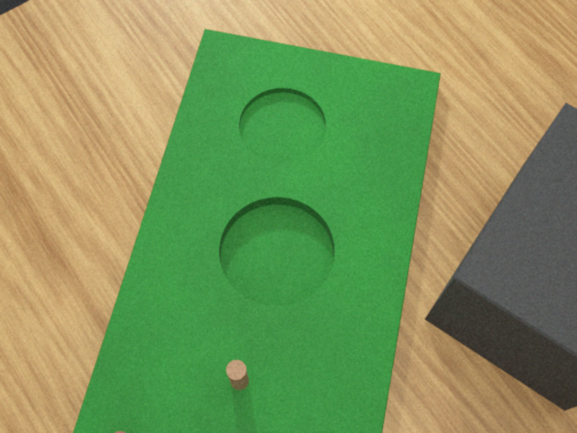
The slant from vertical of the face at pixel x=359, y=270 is 90°.
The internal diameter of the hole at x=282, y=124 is 40 mm.
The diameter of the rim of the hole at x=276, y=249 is 49 mm.
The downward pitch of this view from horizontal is 67°.
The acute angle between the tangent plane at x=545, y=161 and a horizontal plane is 0°.
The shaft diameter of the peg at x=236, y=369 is 7 mm.
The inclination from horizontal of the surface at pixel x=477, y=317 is 90°.
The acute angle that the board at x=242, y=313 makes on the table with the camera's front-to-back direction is 11°.
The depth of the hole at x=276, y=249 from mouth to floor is 8 mm.
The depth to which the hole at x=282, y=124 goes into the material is 4 mm.
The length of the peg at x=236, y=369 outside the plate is 23 mm.
